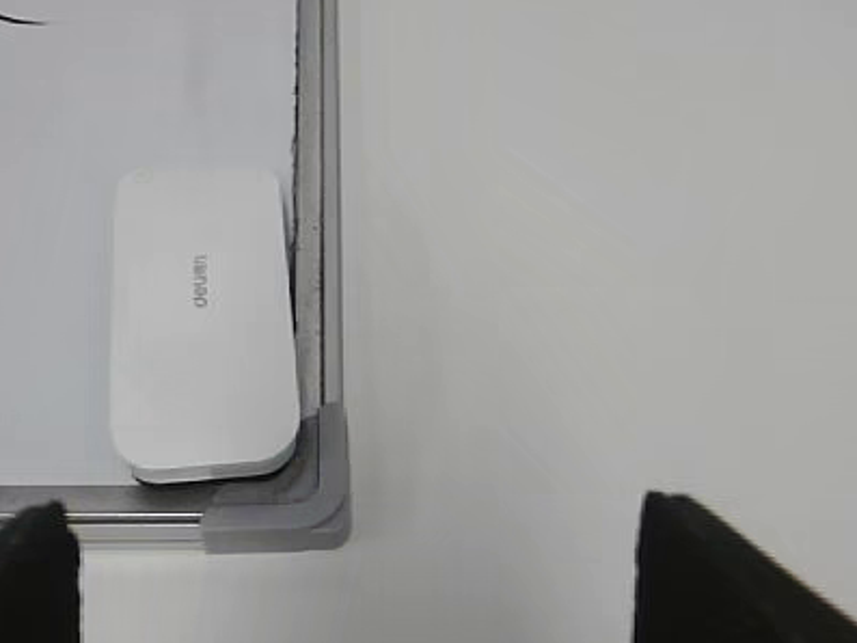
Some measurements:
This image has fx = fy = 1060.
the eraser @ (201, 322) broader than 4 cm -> yes
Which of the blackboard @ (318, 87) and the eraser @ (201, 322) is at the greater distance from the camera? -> the blackboard
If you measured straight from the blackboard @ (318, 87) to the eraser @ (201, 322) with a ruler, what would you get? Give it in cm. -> approx. 14.0 cm
